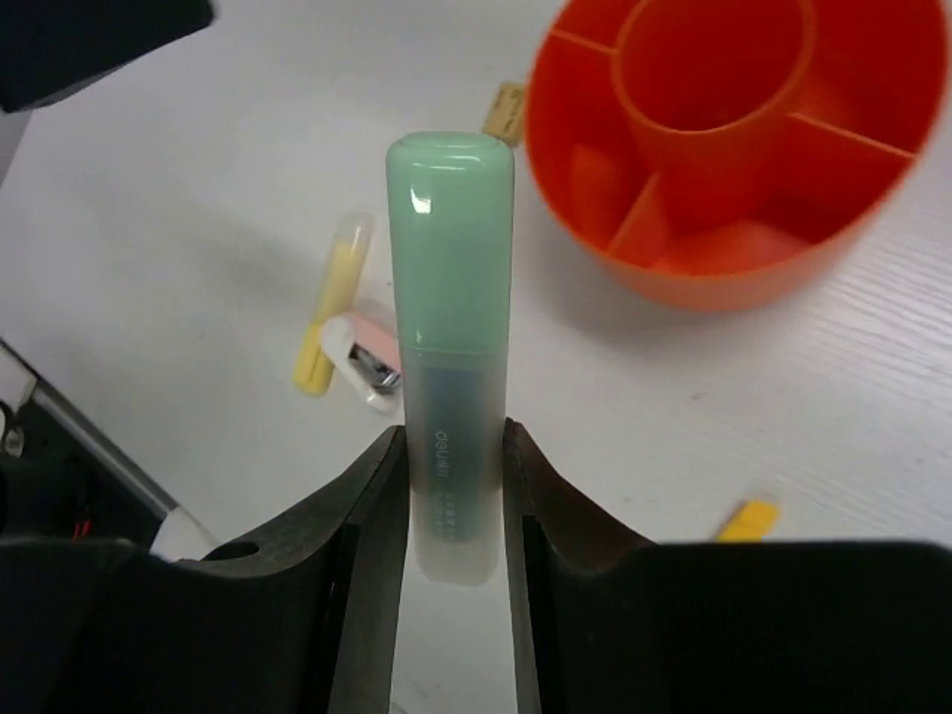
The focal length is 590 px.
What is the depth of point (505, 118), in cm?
34.5
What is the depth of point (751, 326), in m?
0.289
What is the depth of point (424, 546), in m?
0.152
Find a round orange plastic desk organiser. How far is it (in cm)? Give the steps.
Location: (719, 145)
Edge pixels: (528, 155), (917, 155)
Size in pixels = 917 - 528 = 389 px
Real size ≈ 13.9 cm
Distance from the camera = focal length * real size / size in pixels = 590 * 13.9 / 389 = 21.1 cm
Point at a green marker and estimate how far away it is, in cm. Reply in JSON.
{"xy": [448, 179], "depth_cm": 10.3}
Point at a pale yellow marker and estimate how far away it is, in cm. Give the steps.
Location: (354, 229)
Edge pixels: (307, 391), (360, 213)
Size in pixels = sqrt((360 - 307)^2 + (391 - 213)^2) = 186 px
Real size ≈ 12.3 cm
Distance from the camera = focal length * real size / size in pixels = 590 * 12.3 / 186 = 39.0 cm
